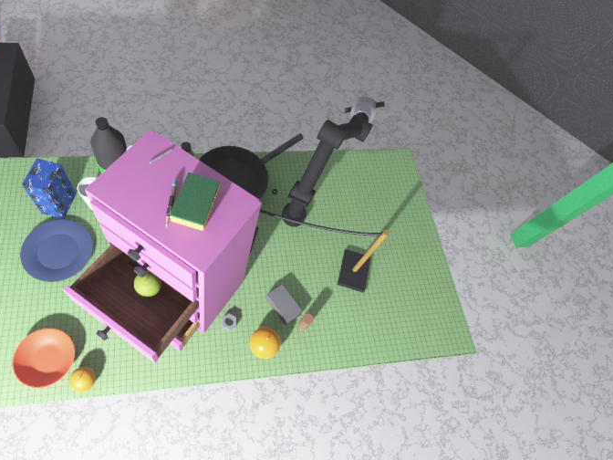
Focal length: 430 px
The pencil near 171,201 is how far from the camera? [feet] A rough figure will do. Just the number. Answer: 3
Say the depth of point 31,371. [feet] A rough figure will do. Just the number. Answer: 3
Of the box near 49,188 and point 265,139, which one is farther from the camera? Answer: point 265,139
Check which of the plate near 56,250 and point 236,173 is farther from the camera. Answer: point 236,173
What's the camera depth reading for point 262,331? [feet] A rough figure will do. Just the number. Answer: 4
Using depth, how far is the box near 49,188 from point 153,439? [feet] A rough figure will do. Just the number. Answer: 4
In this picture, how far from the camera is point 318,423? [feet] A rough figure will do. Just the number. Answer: 7
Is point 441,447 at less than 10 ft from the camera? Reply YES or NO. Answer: YES
